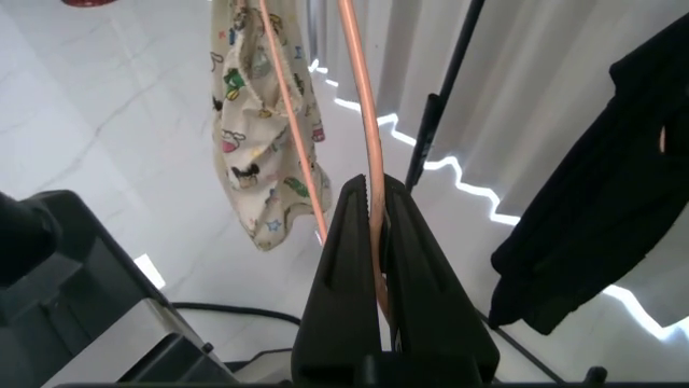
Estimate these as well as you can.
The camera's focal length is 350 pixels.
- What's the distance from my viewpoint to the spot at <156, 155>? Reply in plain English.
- The camera sees the spot at <156, 155> at a depth of 151 centimetres.
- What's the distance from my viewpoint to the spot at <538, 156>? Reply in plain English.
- The camera sees the spot at <538, 156> at a depth of 117 centimetres.
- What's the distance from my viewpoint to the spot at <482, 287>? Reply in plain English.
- The camera sees the spot at <482, 287> at a depth of 126 centimetres.
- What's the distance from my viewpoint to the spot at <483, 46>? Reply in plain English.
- The camera sees the spot at <483, 46> at a depth of 113 centimetres.
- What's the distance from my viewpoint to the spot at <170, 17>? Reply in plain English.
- The camera sees the spot at <170, 17> at a depth of 211 centimetres.
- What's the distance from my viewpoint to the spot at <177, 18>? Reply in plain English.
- The camera sees the spot at <177, 18> at a depth of 211 centimetres.
